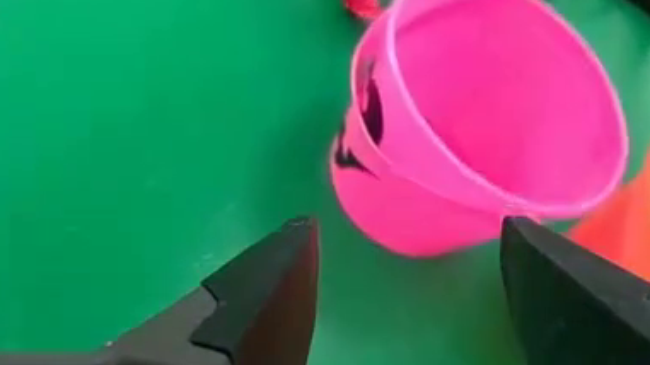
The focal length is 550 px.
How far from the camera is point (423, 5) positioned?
0.30 metres

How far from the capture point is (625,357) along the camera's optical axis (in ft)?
0.21

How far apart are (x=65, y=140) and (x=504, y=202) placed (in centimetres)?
22.4

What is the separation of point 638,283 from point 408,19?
0.822 feet

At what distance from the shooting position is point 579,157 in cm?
30.3

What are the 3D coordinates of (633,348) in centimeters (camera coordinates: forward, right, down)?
(6.2, 3.6, 1.9)

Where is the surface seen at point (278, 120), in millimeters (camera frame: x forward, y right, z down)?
(351, -28, -40)

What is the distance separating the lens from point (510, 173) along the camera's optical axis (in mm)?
359

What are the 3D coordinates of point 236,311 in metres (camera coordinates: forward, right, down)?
(0.069, -0.011, 0.015)

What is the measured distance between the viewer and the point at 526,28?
0.32 m

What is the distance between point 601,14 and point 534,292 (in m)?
0.56

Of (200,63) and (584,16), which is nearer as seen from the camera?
(200,63)

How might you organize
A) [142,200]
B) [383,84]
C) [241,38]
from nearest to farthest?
[383,84] < [142,200] < [241,38]

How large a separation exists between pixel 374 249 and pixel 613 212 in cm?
13.6

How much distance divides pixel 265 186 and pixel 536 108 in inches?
6.91

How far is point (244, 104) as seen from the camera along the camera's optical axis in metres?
0.35

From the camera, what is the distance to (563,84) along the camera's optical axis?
1.050ft

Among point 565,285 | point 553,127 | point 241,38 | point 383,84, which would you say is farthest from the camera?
point 241,38

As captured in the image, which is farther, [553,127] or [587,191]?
[553,127]

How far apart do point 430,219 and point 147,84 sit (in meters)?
0.18

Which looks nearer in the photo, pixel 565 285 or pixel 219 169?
pixel 565 285

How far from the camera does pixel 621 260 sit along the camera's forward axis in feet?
0.87

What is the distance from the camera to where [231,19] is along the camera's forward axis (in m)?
0.37
